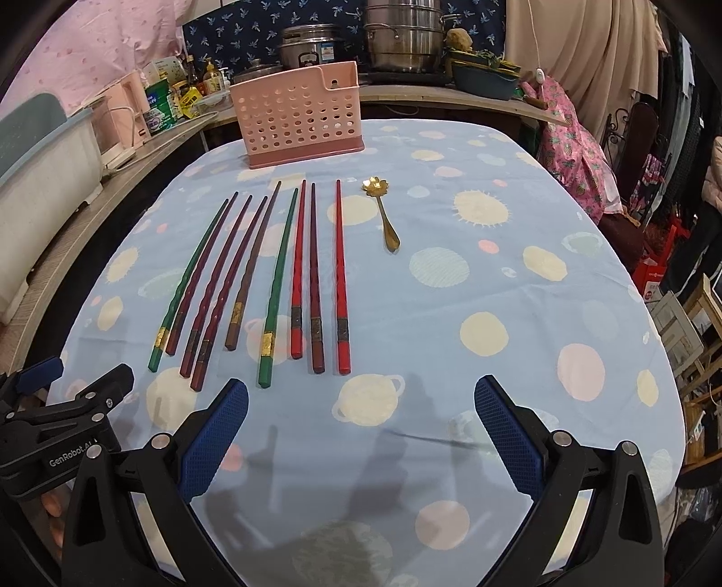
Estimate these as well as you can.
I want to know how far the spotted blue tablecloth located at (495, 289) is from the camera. 20.2 cm.
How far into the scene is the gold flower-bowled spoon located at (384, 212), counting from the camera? 27.1 cm.
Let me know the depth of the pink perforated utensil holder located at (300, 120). 33.1 cm.
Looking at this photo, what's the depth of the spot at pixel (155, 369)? 17.7 cm.
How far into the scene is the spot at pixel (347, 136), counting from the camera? 36.5 cm.
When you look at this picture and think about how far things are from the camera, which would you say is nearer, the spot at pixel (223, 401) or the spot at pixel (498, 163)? The spot at pixel (223, 401).
